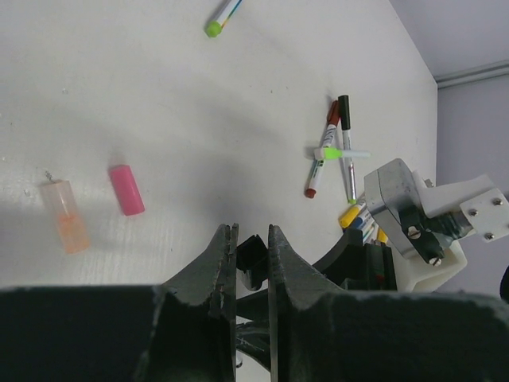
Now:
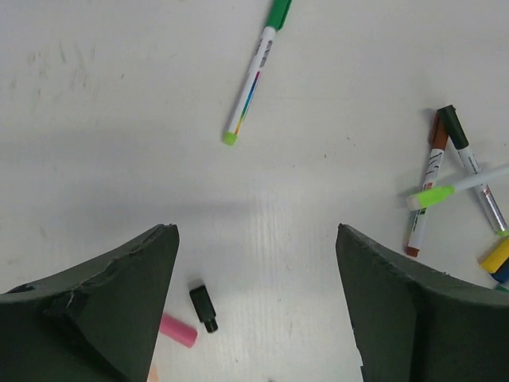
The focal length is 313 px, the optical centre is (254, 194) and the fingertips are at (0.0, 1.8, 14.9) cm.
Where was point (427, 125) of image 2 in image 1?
[327, 107]
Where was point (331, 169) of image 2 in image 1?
[273, 104]
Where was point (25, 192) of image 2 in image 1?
out of view
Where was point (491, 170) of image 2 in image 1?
[358, 151]
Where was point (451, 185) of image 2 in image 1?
[340, 150]
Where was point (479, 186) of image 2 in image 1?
[350, 160]
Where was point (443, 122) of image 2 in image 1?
[339, 107]
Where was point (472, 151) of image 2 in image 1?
[350, 134]
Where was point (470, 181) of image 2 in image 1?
[348, 152]
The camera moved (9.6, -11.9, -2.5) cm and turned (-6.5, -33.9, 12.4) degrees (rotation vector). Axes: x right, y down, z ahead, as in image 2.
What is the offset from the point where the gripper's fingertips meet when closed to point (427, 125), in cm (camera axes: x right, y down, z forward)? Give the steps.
In image 1: (327, 107)
Lens distortion: small
Corrected for the turn = (327, 107) rotated by (6.5, 33.9, -12.4) degrees = (559, -25)
Shift in y = -25 − 125 = -150 px
Pixels from centre = -25 − 194 = -219 px
Depth = (focal length × move down − pixels from centre × move ahead) / shift = (313 × (-11.9) − (-219) × (-2.5)) / (-150) = (-3724.7 − 547.5) / (-150) = -4272.2 / (-150) = 28.5 cm
Right of the camera = (x − centre x) × depth / focal length = (427 − 254) × 28.5 / 313 = 15.8 cm
Down from the camera = (y − centre y) × depth / focal length = (125 − 194) × 28.5 / 313 = -6.3 cm
From the fingertips = (right, down, depth) − fingertips = (15.8, -6.3, 28.5) − (0.0, 1.8, 14.9) = (15.8, -8.1, 13.6) cm
Between the fingers? no
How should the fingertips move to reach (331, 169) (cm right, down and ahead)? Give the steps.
In image 1: (273, 104)
Lens distortion: small
Corrected for the turn = (273, 104) rotated by (6.5, 33.9, -12.4) degrees = (464, 10)
Shift in y = 10 − 169 = -159 px
Pixels from centre = 10 − 194 = -184 px
Depth = (focal length × move down − pixels from centre × move ahead) / shift = (313 × (-11.9) − (-184) × (-2.5)) / (-159) = (-3724.7 − 460) / (-159) = -4184.7 / (-159) = 26.3 cm
Right of the camera = (x − centre x) × depth / focal length = (331 − 254) × 26.3 / 313 = 6.5 cm
Down from the camera = (y − centre y) × depth / focal length = (169 − 194) × 26.3 / 313 = -2.1 cm
From the fingertips = (right, down, depth) − fingertips = (6.5, -2.1, 26.3) − (0.0, 1.8, 14.9) = (6.5, -3.9, 11.4) cm
Between the fingers? no
